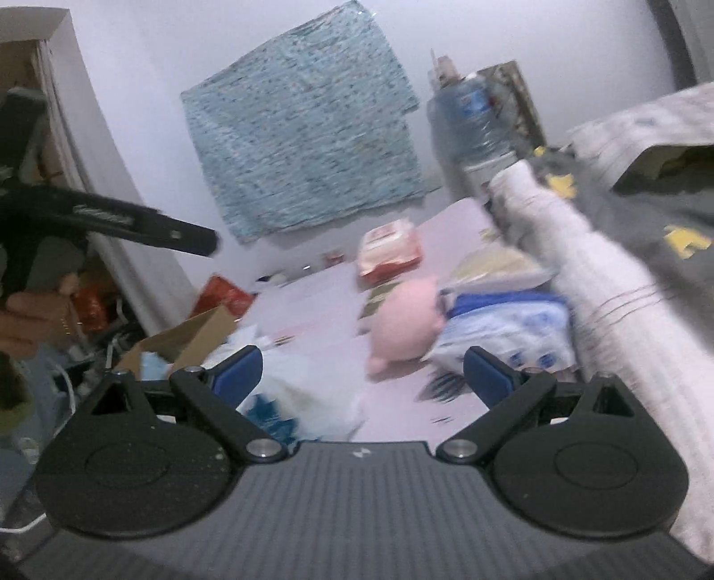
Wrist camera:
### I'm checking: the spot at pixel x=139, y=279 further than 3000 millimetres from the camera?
No

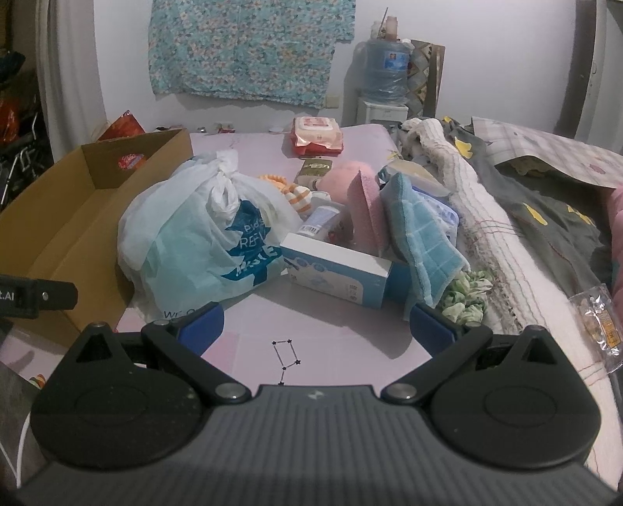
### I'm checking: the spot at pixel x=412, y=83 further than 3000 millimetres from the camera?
No

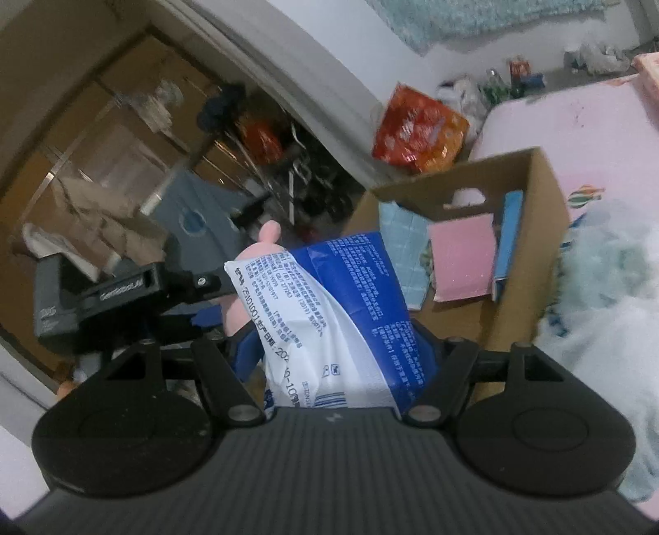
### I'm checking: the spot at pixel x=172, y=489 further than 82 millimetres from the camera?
No

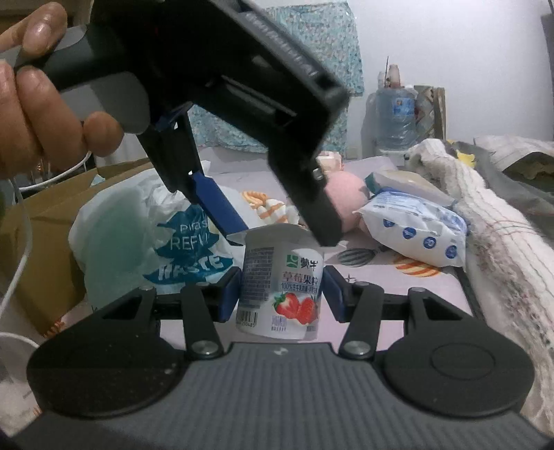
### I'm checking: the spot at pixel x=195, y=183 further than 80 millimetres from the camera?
Yes

